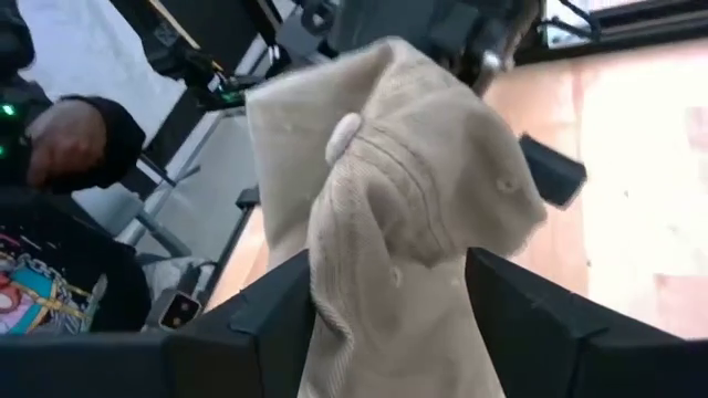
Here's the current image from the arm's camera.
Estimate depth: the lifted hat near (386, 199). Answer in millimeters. Looking through the camera, the lifted hat near (386, 199) is about 99 millimeters away.
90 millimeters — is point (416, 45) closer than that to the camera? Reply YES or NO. NO.
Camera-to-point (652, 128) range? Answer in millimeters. Along the camera's viewing axis, point (652, 128) is 369 millimeters out.
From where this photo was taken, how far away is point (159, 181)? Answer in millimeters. The image puts point (159, 181) at a depth of 2363 millimeters.
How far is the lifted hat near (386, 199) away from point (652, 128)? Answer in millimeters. A straight line from the lifted hat near (386, 199) to point (652, 128) would be 412 millimeters long.
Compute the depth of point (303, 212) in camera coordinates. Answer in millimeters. Looking through the camera, point (303, 212) is about 131 millimeters away.
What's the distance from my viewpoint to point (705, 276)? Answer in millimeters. Point (705, 276) is at a depth of 277 millimeters.
